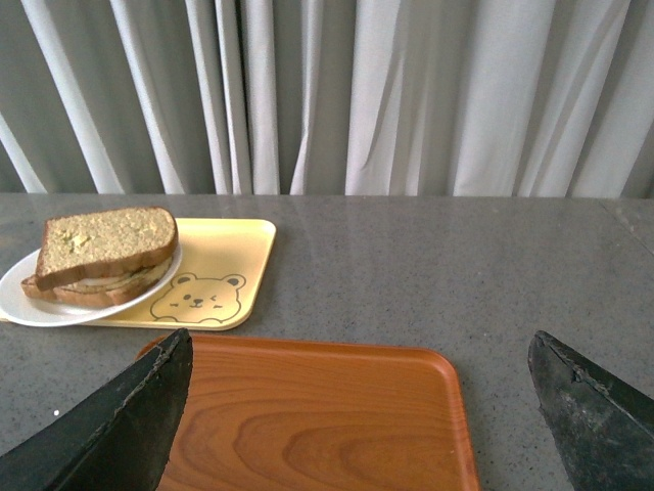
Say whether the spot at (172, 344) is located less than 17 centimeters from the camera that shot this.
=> Yes
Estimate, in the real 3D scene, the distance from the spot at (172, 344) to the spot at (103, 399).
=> 1.9 centimeters
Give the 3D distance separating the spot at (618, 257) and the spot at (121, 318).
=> 63.4 centimeters
